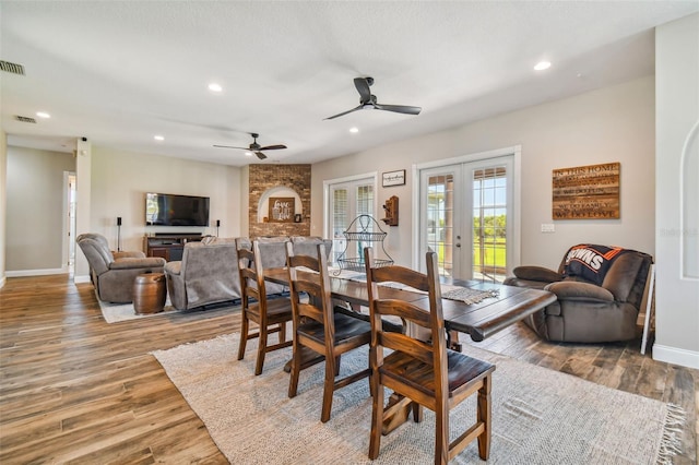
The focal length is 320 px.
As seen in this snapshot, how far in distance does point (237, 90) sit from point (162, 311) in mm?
2965

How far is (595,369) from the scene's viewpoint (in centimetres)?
250

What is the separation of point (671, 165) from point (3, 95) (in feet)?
24.1

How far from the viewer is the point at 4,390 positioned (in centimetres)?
217

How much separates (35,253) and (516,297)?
9291 mm

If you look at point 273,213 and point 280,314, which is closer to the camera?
point 280,314

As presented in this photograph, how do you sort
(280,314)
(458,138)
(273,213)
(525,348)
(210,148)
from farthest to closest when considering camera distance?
(273,213)
(210,148)
(458,138)
(525,348)
(280,314)

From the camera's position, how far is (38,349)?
2.84 metres

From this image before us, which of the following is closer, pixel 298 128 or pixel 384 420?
pixel 384 420

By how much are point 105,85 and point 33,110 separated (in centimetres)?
192

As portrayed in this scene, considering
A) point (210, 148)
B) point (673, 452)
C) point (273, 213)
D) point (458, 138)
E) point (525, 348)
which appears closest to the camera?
point (673, 452)

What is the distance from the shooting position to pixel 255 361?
8.66ft

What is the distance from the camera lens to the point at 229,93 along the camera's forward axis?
13.0ft

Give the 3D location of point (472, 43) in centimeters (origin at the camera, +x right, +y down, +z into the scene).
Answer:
(109, -168, 282)

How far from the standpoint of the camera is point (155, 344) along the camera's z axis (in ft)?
9.88

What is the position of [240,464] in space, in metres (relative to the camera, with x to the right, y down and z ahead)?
(-0.51, 1.10, 1.50)

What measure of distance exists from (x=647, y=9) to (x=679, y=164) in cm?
122

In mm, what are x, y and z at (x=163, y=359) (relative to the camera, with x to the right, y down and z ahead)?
(-1552, 1060, 2654)

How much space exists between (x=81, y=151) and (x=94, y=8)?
5.07m

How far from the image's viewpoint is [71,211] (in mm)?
7492

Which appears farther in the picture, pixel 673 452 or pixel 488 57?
pixel 488 57

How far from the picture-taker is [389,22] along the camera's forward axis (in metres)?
2.56

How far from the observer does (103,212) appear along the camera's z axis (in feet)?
23.0
